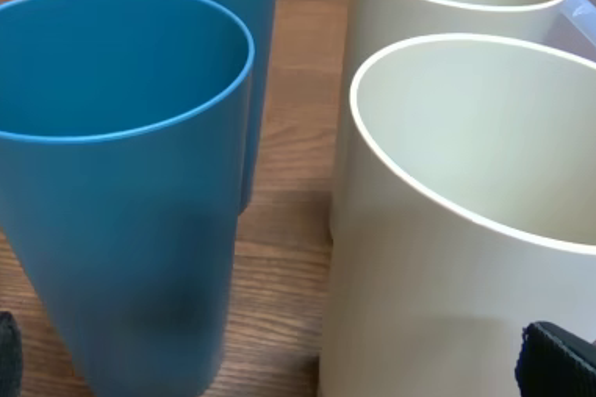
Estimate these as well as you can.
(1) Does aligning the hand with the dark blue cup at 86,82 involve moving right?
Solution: No
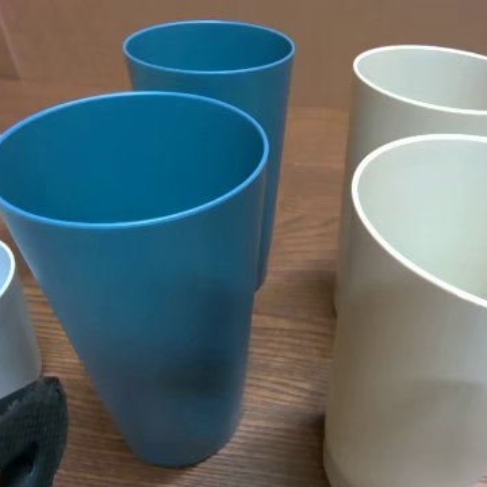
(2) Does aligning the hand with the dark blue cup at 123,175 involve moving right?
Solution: No
